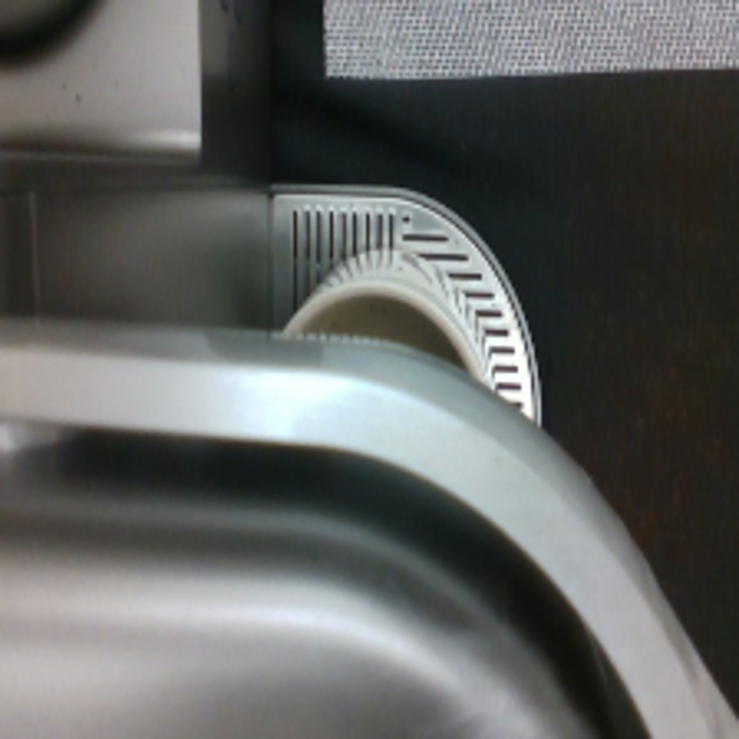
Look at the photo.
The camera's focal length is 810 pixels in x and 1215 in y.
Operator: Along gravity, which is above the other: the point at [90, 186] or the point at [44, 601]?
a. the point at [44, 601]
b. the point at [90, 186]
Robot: a. the point at [44, 601]
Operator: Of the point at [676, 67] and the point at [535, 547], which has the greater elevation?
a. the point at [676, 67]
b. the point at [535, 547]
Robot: b. the point at [535, 547]
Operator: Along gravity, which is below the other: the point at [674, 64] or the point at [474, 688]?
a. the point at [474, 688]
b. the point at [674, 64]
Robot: b. the point at [674, 64]
